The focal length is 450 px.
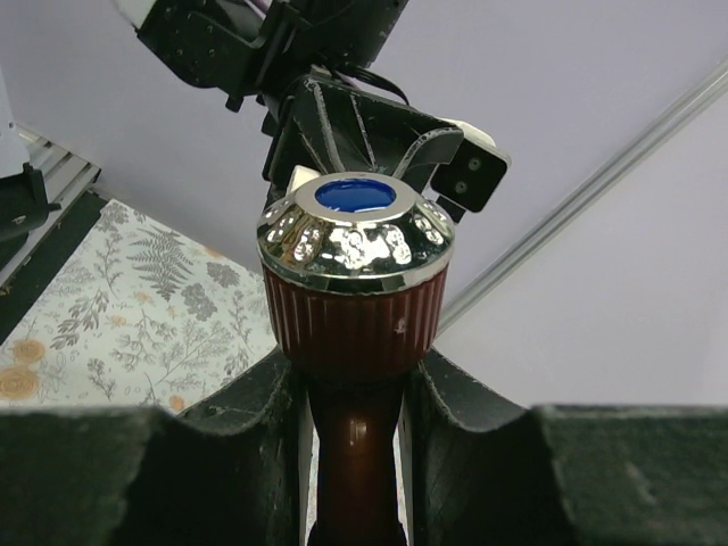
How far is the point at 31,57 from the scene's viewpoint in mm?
621

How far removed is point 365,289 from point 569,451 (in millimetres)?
43

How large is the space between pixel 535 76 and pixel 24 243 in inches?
30.04

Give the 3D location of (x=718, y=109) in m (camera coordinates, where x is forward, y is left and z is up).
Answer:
(0.713, -0.575, 0.266)

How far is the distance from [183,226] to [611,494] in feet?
2.793

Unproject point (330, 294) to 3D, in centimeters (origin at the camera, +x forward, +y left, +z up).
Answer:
(7.2, 0.5, -0.3)

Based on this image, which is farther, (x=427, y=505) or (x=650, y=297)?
(x=650, y=297)

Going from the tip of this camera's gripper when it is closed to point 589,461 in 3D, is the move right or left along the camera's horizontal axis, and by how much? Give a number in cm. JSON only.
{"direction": "right", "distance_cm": 1.9}

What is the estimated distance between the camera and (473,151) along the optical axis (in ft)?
0.942

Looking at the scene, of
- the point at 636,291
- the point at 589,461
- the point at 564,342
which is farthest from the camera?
the point at 564,342

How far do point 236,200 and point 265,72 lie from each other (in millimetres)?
512

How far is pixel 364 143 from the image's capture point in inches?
8.18

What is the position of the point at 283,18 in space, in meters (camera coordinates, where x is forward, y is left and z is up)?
(0.282, 0.050, 0.163)

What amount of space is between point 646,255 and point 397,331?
2.517 ft

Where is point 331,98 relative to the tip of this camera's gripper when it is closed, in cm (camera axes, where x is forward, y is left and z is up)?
(6.5, 1.3, 10.2)

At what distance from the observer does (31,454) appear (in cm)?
3.3

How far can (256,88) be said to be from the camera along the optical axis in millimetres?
305

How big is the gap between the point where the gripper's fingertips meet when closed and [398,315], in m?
0.075

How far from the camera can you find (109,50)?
2.048ft

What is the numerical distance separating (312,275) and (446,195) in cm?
24.9

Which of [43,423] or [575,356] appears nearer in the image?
[43,423]

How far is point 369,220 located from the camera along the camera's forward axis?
0.248ft

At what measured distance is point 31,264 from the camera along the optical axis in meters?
0.537

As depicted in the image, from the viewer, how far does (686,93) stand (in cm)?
73.8

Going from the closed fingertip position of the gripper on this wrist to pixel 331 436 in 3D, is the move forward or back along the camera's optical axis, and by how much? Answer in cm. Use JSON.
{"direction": "back", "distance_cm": 5.4}

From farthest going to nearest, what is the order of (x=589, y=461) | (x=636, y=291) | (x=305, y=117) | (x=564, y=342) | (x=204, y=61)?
(x=564, y=342), (x=636, y=291), (x=204, y=61), (x=305, y=117), (x=589, y=461)

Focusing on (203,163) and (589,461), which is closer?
(589,461)
